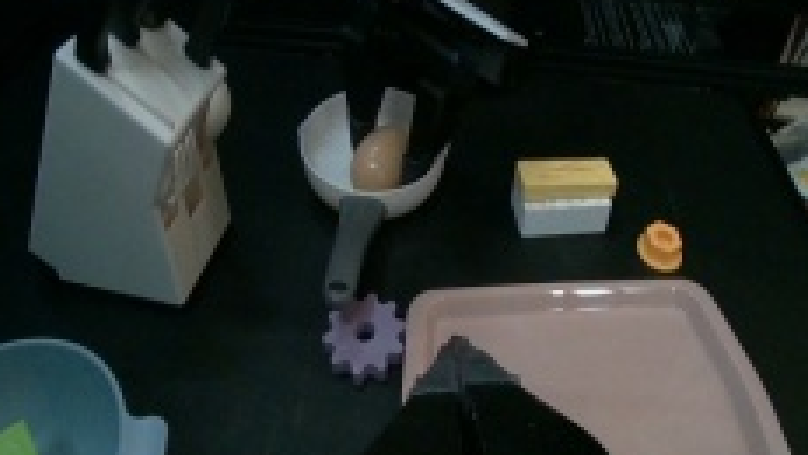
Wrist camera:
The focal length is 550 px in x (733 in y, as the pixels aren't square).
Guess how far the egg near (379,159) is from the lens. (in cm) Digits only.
38.6
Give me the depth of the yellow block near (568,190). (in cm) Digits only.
40.1
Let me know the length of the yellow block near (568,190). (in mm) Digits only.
75
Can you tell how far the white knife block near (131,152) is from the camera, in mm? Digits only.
296
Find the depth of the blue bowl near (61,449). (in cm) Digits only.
28.5
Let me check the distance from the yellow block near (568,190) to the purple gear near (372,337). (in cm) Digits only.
16.5
